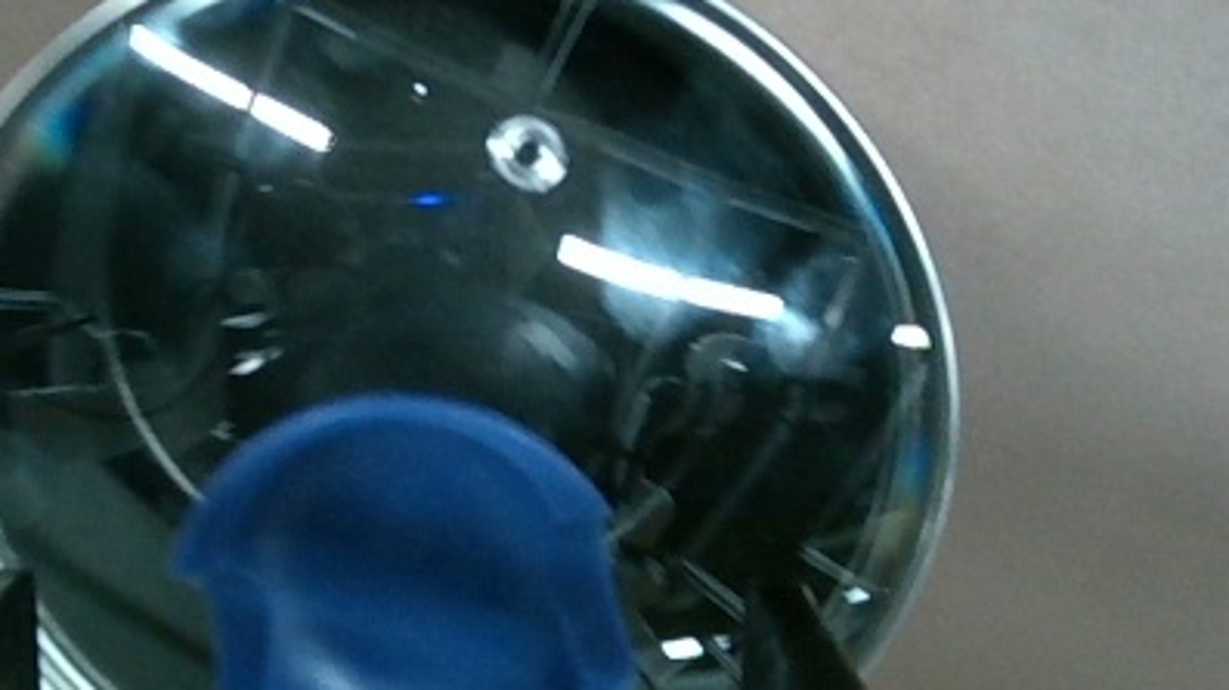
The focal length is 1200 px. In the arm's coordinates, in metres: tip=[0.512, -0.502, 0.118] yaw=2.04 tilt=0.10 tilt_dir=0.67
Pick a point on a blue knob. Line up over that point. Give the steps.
Blue knob: pixel (413, 601)
Where the gripper would land: (392, 649)
Offset right in the image ≈ 0.003 m
Offset up in the image ≈ 0.013 m
Image right, in the arm's axes = (cos(yaw), sin(yaw)) = (cos(2.04), sin(2.04)) = (-0.452, 0.892)
Image up, in the arm's axes = (-sin(yaw), cos(yaw)) = (-0.892, -0.452)
Move = offset right × image right + offset up × image up = 0.003 × (-0.452, 0.892) + 0.013 × (-0.892, -0.452) = (-0.013, -0.003) m
Goal = tip + move = (0.512, -0.502) + (-0.013, -0.003) = (0.499, -0.505) m
Distance to move = √((-0.013)² + (-0.003)²) = 0.013 m
Lined up already (within 0.02 m)? 0.013 < 0.02, so yes
